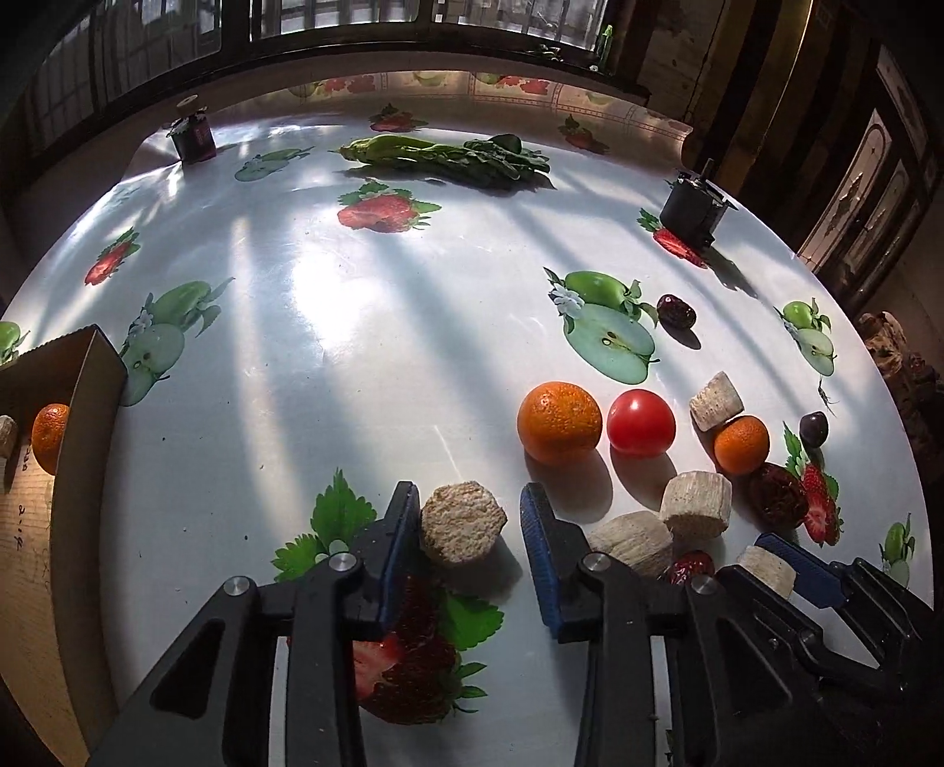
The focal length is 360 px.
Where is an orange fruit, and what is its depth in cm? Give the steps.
Position in the image: (559, 419)
Edge pixels: (559, 382), (559, 465)
Apparent span = 465 - 382 = 83 px
Actual span ≈ 3.1 cm
Depth = focal length * actual span / apparent span = 360 * 3.1 / 83 = 13.4 cm
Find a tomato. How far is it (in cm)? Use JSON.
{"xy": [641, 422], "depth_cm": 13.4}
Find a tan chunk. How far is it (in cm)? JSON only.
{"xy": [464, 520], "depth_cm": 11.1}
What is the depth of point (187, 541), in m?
0.10
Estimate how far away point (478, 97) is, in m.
0.38
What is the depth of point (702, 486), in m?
0.12
